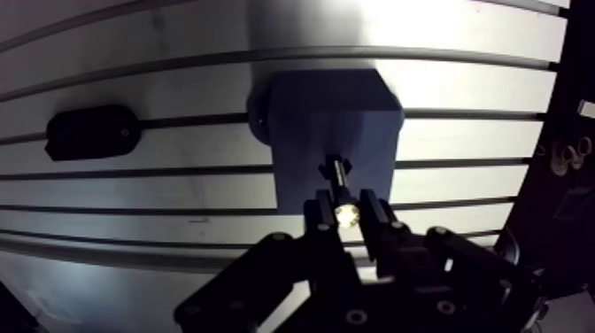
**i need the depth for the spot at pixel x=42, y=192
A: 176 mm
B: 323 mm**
B: 323 mm

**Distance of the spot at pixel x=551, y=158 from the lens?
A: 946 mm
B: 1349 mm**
B: 1349 mm

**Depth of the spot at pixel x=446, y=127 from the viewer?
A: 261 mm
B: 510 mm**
A: 261 mm

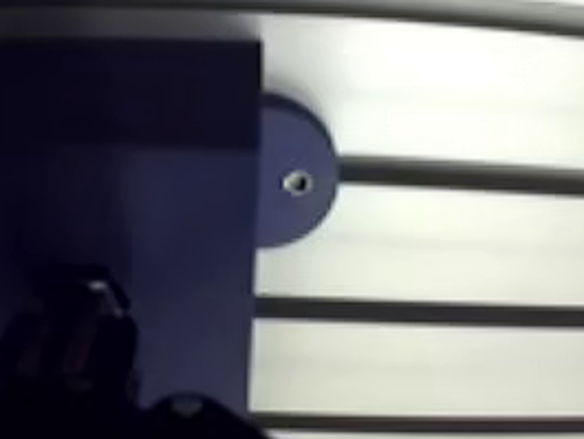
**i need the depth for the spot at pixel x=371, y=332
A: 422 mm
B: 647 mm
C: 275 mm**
C: 275 mm

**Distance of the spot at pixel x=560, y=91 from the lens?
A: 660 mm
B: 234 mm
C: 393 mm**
B: 234 mm

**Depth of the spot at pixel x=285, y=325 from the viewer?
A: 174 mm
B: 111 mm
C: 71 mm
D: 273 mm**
D: 273 mm

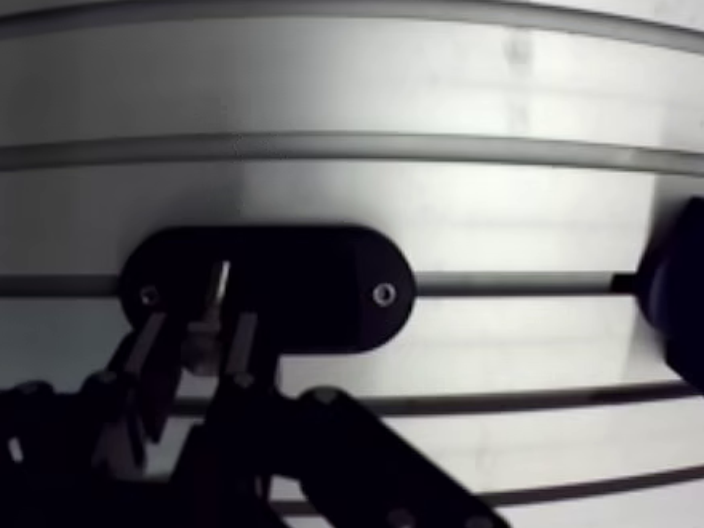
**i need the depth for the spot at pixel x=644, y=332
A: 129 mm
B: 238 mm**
B: 238 mm

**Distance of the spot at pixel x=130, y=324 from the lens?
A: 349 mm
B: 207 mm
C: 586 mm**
B: 207 mm

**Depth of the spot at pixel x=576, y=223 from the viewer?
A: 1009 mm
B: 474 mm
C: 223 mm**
C: 223 mm

